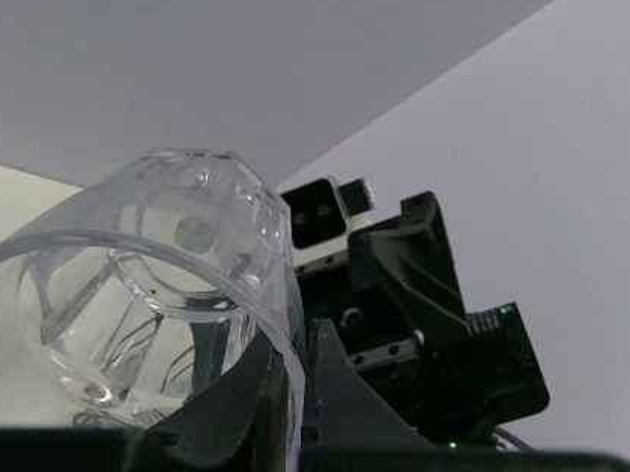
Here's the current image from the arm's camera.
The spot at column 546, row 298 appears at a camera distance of 32 inches.
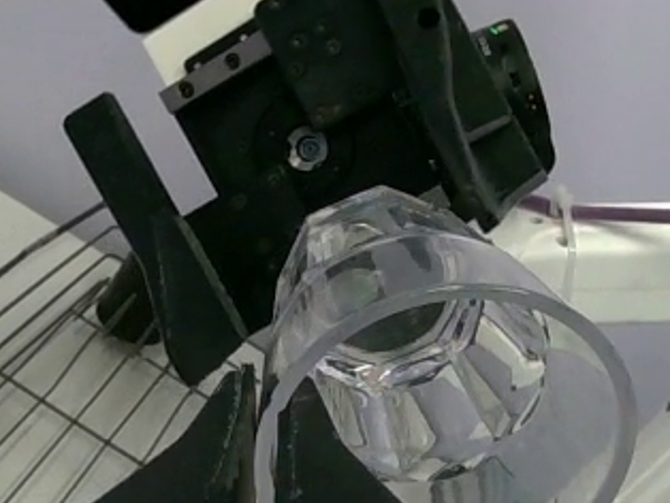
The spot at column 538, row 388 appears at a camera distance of 7 inches.
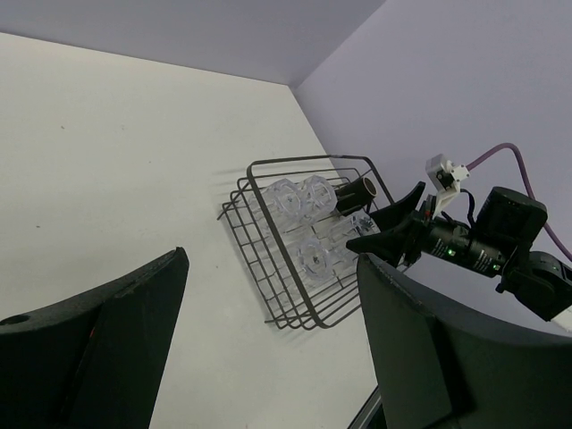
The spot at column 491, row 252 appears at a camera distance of 18 inches.
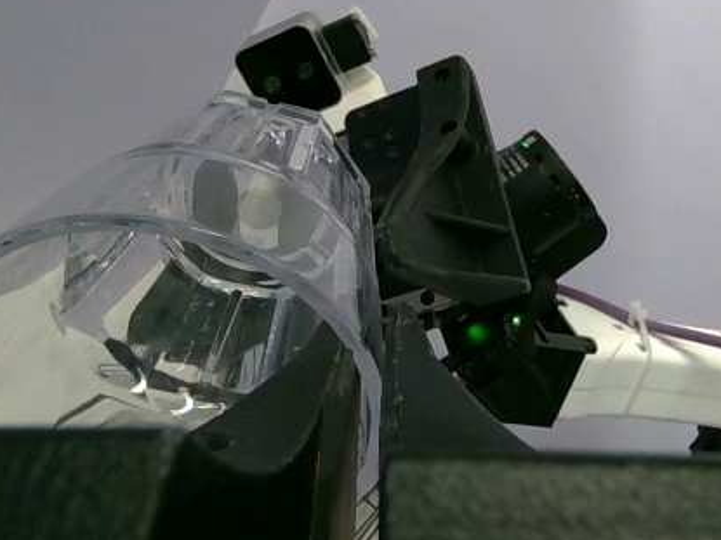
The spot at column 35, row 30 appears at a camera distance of 26 inches.
